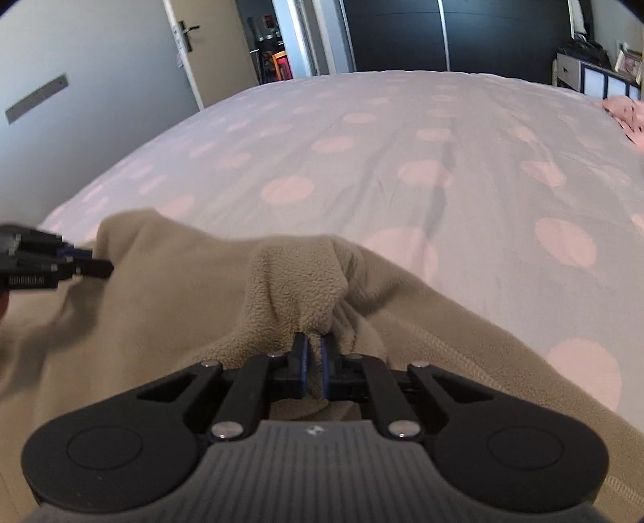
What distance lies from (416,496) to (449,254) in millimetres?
232

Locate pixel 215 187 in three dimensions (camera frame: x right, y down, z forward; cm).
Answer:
(-15.7, -12.9, 43.9)

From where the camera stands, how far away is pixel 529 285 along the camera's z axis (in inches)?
7.83

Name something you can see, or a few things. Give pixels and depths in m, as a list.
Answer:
- dark wardrobe (401, 36): 1.534 m
- door (182, 44): 1.419 m

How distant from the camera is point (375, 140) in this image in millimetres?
452

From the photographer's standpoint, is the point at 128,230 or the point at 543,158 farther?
the point at 543,158

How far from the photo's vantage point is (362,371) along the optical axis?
0.295ft

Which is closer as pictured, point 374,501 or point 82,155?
point 374,501

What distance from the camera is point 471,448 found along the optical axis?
0.152 ft

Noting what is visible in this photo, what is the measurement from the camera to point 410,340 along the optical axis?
0.15 metres

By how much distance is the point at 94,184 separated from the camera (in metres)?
0.76

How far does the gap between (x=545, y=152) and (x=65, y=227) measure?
1001 millimetres

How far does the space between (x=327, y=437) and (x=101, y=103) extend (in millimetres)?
2005

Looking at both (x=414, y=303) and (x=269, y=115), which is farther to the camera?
(x=269, y=115)

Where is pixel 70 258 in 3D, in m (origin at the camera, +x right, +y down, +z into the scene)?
(-0.238, -0.012, 0.220)

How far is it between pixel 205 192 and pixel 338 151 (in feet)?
0.70

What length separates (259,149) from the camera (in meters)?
0.52

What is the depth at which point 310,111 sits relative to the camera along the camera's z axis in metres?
0.66
